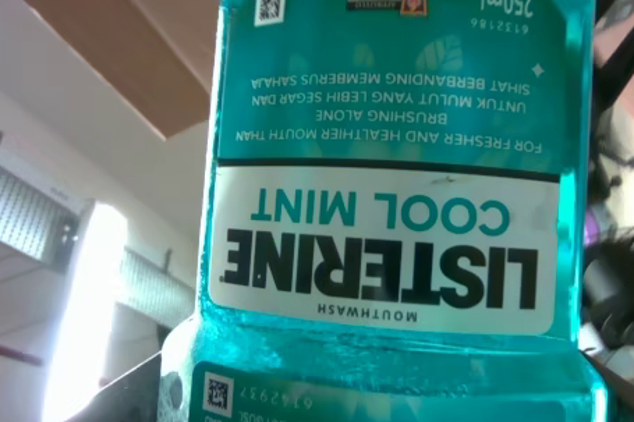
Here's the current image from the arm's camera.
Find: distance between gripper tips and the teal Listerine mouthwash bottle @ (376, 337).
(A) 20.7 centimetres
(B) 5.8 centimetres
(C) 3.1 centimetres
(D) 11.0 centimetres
C
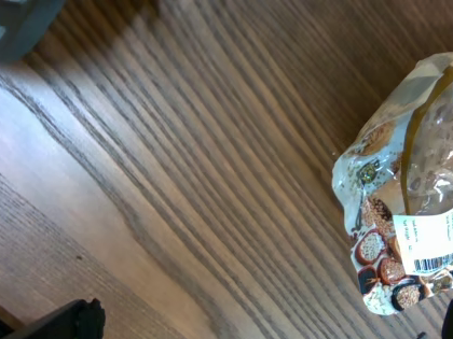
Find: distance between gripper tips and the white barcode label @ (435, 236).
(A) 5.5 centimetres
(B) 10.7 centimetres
B
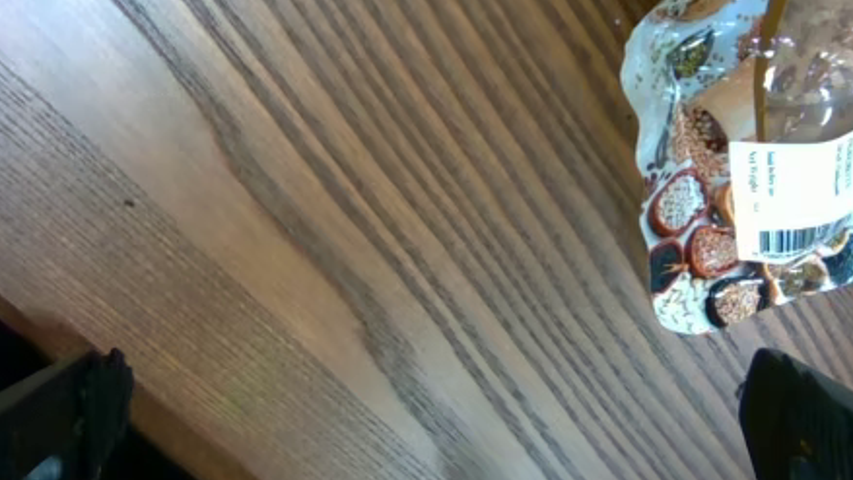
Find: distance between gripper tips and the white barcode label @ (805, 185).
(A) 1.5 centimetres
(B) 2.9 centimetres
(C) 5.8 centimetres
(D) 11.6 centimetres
D
